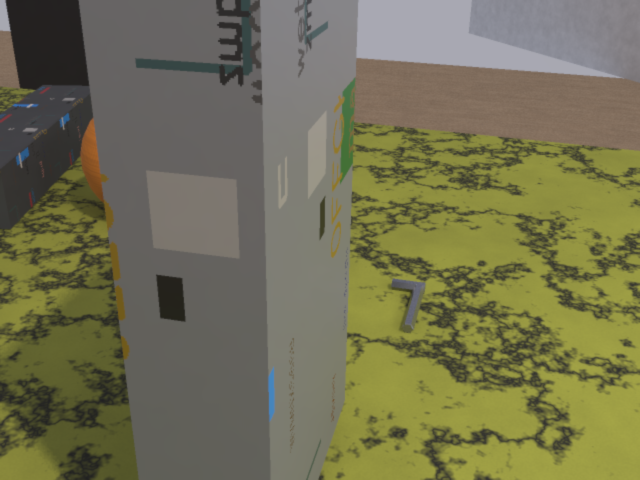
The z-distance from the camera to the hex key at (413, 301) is 0.358 m.
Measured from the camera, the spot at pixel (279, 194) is 0.164 m away.
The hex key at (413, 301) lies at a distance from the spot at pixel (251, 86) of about 0.231 m.
